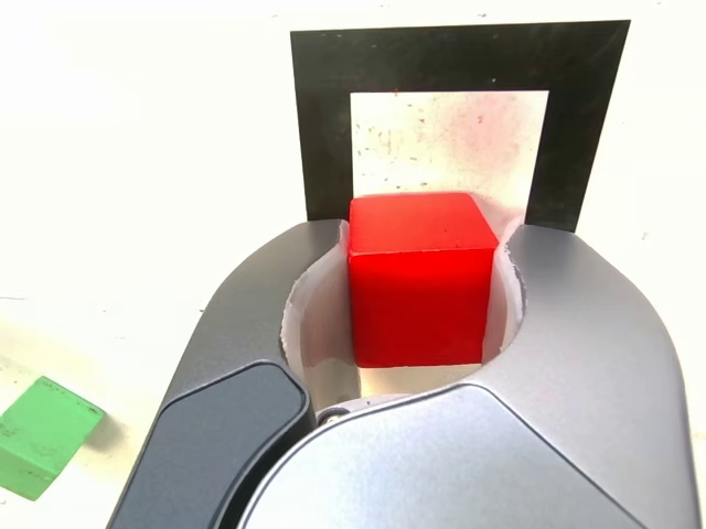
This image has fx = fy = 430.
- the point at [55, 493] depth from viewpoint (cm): 31
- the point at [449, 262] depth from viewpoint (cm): 11
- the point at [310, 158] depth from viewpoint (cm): 15
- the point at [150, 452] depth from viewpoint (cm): 6
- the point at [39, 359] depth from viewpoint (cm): 23
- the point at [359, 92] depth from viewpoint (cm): 14
